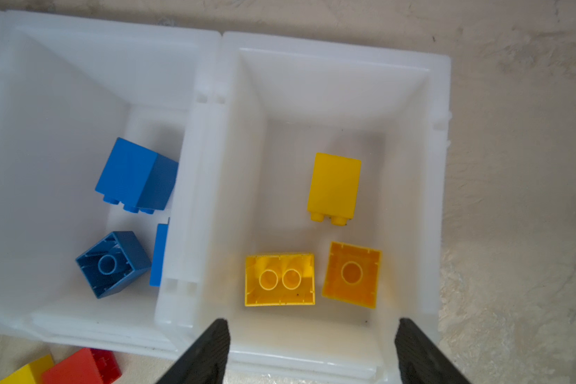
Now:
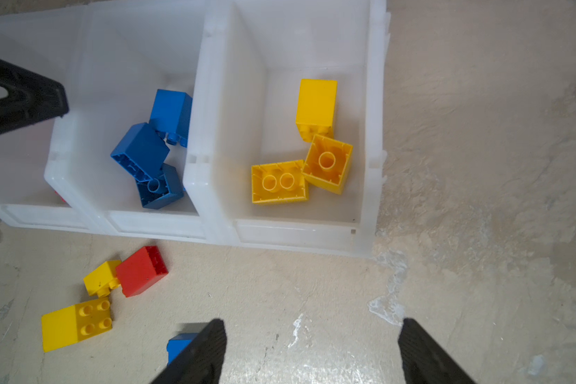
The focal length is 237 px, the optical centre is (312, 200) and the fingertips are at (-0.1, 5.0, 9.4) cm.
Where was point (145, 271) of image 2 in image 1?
[86, 379]
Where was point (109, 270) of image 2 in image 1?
[32, 377]
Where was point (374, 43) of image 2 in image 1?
[434, 152]
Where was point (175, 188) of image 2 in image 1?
[140, 263]
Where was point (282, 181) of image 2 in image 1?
[286, 279]
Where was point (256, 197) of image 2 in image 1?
[250, 297]
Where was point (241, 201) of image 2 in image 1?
[229, 302]
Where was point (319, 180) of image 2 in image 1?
[345, 301]
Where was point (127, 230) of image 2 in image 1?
[60, 334]
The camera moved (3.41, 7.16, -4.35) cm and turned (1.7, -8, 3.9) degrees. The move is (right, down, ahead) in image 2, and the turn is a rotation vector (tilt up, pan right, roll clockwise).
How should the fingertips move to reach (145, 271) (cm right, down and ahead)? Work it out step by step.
Same point in image 1: (86, 379)
Lens distortion: small
With the camera's turn undone = (86, 379) rotated by (-1.7, 8, -3.9) degrees = (149, 383)
Shift in y = 383 - 271 = 112 px
Pixels from centre = 383 - 200 = 183 px
Depth = (focal length · move down - pixels from centre · move ahead) / shift = (237 · 7.16 - 183 · (-4.35)) / 112 = (1696.92 - (-796.05)) / 112 = 2492.97 / 112 = 22.3 cm
Right of the camera ≈ -15.8 cm
Down from the camera ≈ 6.2 cm
From the fingertips = (right, down, depth) - fingertips = (-15.8, 6.2, 22.3) - (-0.1, 5.0, 9.4) = (-15.7, 1.2, 12.9) cm
Would the fingertips close on that exact spot? no
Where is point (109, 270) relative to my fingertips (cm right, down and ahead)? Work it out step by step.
Same point in image 1: (32, 377)
Lens distortion: small
With the camera's turn undone = (32, 377) rotated by (-1.7, 8, -3.9) degrees = (106, 379)
Shift in y = 379 - 270 = 109 px
Pixels from centre = 379 - 200 = 179 px
Depth = (focal length · move down - pixels from centre · move ahead) / shift = (237 · 7.16 - 179 · (-4.35)) / 109 = (1696.92 - (-778.65)) / 109 = 2475.57 / 109 = 22.7 cm
Right of the camera ≈ -19.5 cm
Down from the camera ≈ 6.3 cm
From the fingertips = (right, down, depth) - fingertips = (-19.5, 6.3, 22.7) - (-0.1, 5.0, 9.4) = (-19.4, 1.3, 13.3) cm
Would the fingertips close on that exact spot? no
